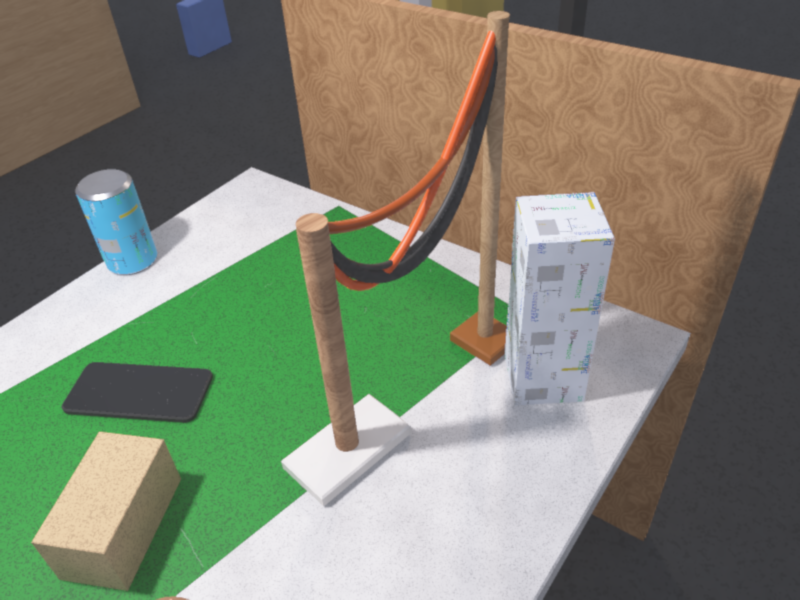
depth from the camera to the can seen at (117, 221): 33.8 inches
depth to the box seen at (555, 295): 24.5 inches
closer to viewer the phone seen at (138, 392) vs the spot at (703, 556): the phone seen at (138, 392)
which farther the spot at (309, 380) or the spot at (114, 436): the spot at (309, 380)
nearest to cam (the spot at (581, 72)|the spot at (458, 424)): the spot at (458, 424)
